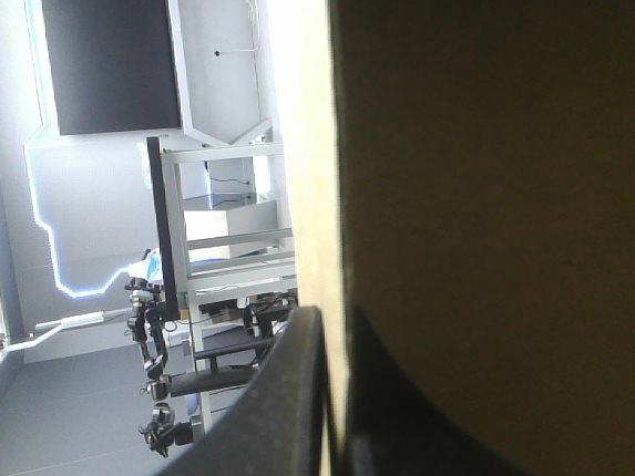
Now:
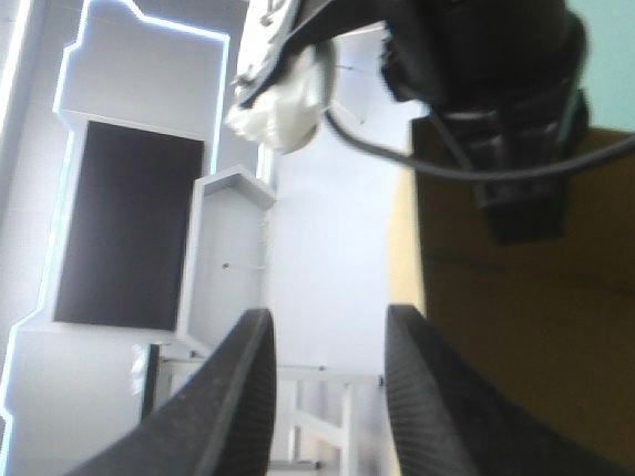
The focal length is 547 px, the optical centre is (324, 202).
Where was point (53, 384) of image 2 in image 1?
[81, 192]
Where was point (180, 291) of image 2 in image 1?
[176, 87]
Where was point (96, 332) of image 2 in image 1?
[106, 139]
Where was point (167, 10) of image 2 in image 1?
out of view
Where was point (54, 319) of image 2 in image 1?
[62, 133]
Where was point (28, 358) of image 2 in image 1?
[48, 172]
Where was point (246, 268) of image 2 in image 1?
[239, 53]
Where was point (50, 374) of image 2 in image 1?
[75, 184]
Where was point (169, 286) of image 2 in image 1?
[164, 83]
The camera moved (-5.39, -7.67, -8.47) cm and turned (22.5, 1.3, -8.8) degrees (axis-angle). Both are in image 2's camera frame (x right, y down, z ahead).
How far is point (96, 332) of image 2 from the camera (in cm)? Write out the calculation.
Match in image 1: (106, 139)
Lens distortion: small
With the camera's turn undone = (106, 139) rotated by (-22.5, -1.3, 8.8) degrees = (82, 322)
Disparity in x = 82 − 96 = -14 px
Pixels from centre = 82 − 324 = -242 px
Depth = (focal length × move right − pixels from centre × move ahead) / disparity = (547 × (-5.39) − (-242) × (-8.47)) / (-14) = (-2948.33 − 2049.74) / (-14) = -4998.07 / (-14) = 357.0 cm
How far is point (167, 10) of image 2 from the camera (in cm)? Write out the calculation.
Match in image 1: out of view, so can't triangulate
Estimated depth ≈ 411.5 cm
